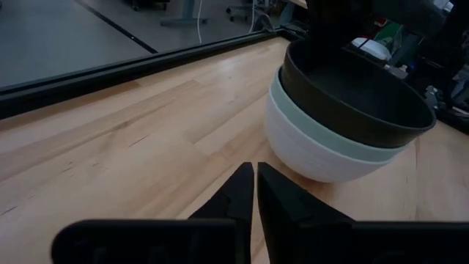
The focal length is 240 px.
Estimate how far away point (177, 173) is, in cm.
22.9
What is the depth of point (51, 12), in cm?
242.2
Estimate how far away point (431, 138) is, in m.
0.475
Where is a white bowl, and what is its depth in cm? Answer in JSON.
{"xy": [319, 163], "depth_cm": 21.4}
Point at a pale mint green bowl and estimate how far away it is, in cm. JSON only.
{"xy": [357, 150], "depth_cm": 19.4}
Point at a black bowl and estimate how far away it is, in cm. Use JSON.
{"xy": [363, 103], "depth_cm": 28.5}
